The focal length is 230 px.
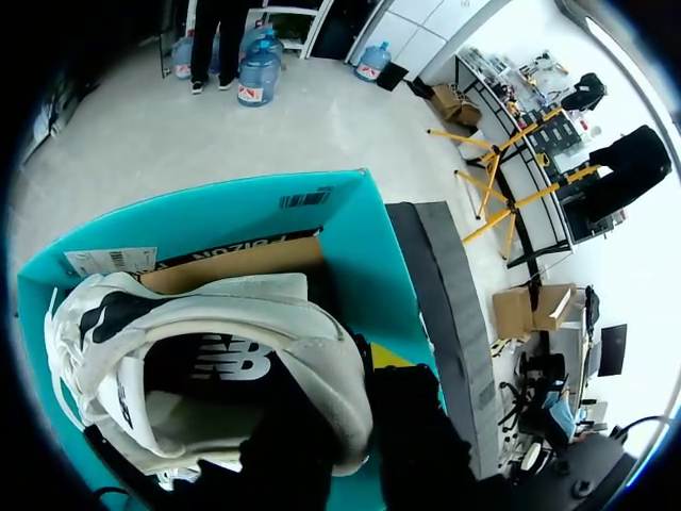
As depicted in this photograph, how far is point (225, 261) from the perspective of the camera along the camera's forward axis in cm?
23.4

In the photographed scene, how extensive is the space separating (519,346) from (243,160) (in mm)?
2743

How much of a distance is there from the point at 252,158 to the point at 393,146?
1038 millimetres

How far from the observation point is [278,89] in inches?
49.62

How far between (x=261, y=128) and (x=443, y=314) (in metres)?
1.424

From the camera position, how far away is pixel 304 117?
1.285 m

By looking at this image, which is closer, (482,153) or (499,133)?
(482,153)

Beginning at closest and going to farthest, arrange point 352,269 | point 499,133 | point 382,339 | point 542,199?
point 382,339
point 352,269
point 542,199
point 499,133

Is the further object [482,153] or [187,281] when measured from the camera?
[482,153]

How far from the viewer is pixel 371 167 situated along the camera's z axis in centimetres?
139.8

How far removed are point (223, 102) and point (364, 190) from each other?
1661 mm

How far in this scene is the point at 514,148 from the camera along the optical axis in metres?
1.887

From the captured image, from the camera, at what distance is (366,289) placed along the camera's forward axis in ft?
0.678

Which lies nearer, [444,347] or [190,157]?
[444,347]

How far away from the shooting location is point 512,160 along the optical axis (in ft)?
6.489

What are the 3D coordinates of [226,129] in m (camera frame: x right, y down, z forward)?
(-0.809, -0.823, 1.032)

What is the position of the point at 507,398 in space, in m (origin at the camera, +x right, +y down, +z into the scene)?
(1.418, 1.289, 1.458)

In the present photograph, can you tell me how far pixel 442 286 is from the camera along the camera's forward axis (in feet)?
1.236

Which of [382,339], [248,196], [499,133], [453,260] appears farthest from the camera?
[499,133]

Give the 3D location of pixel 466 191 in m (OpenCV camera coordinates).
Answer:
(1.017, -0.657, 1.822)

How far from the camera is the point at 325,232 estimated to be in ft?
0.863

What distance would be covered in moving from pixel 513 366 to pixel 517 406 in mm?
412

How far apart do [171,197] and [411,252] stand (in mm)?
337
